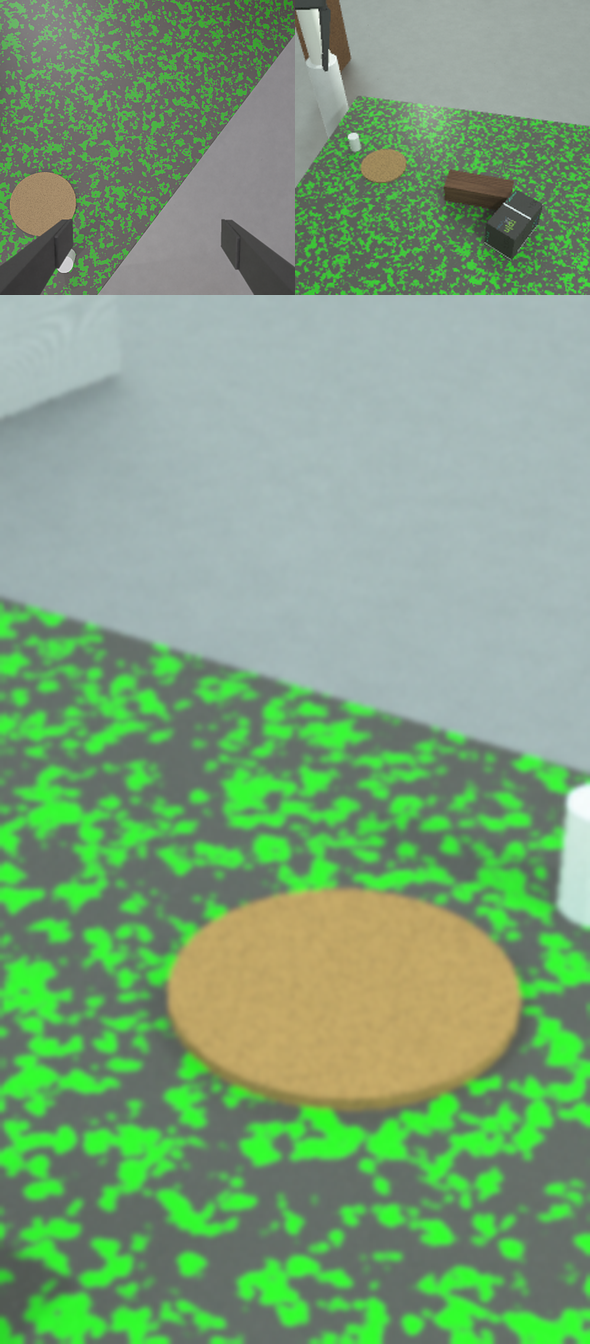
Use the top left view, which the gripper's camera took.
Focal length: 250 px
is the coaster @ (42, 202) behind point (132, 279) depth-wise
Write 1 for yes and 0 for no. 0
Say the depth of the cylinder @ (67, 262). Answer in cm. about 36.1 centimeters
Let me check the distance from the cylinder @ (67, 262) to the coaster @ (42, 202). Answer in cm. about 10.0 centimeters
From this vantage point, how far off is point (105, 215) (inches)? about 16.2 inches
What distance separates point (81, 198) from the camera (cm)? about 40.7 centimeters
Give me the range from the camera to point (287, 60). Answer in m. about 1.480 meters
